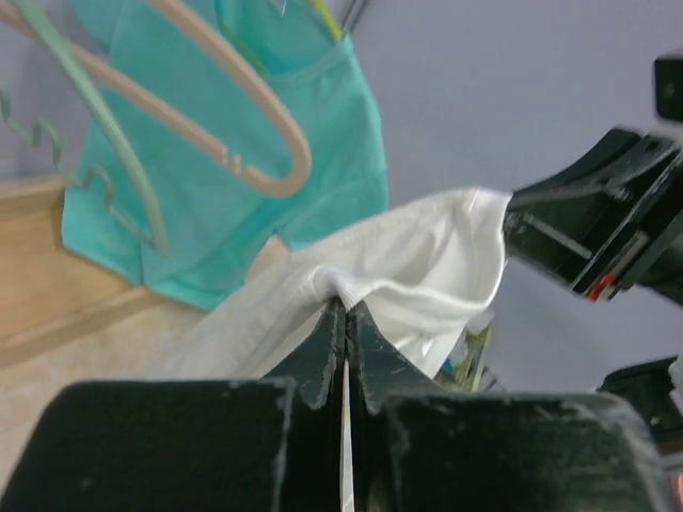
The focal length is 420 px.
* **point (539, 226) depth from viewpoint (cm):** 24.9
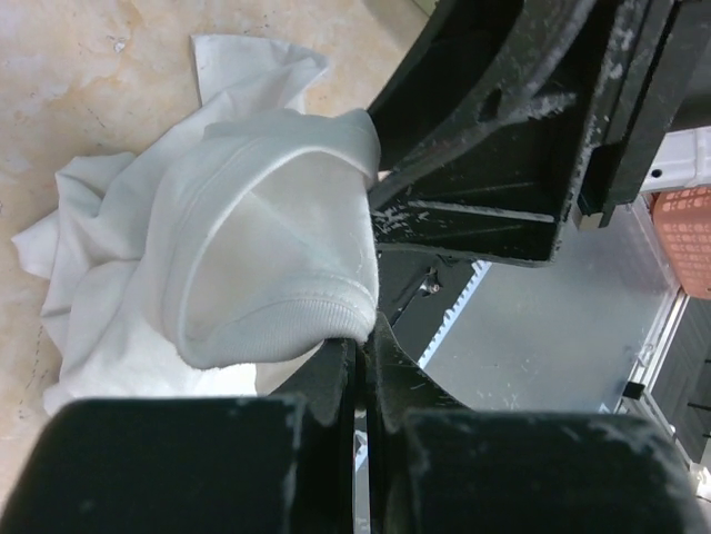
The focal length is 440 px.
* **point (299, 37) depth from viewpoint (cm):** 39.0
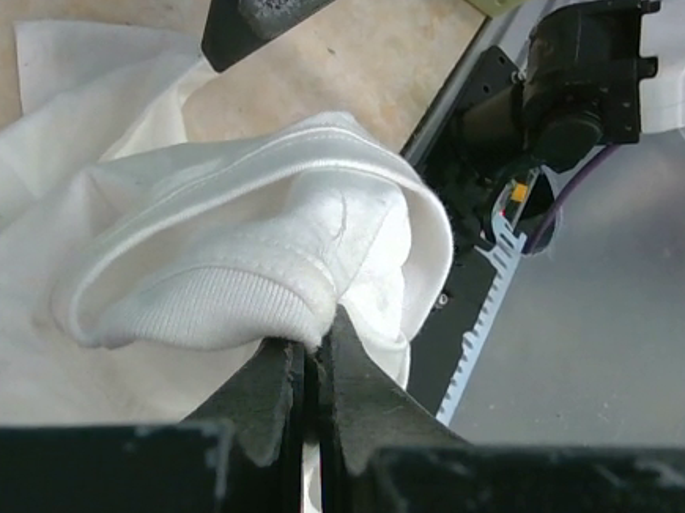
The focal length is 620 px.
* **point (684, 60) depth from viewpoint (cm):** 35.3
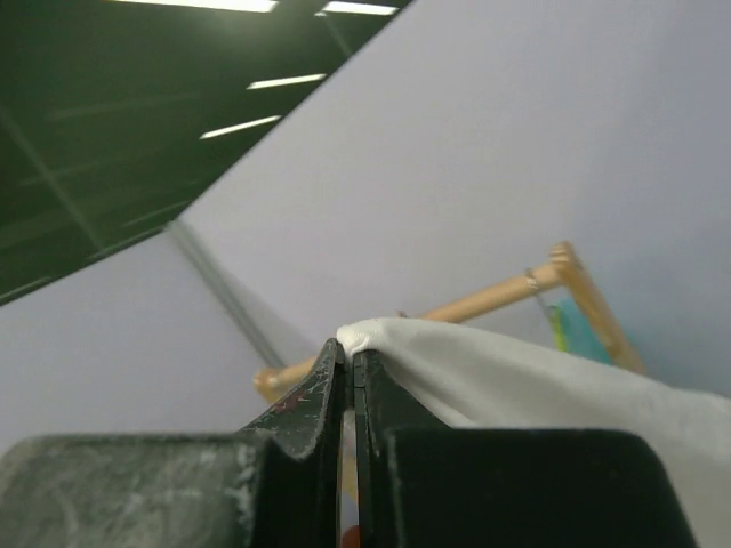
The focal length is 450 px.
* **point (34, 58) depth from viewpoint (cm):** 224.5
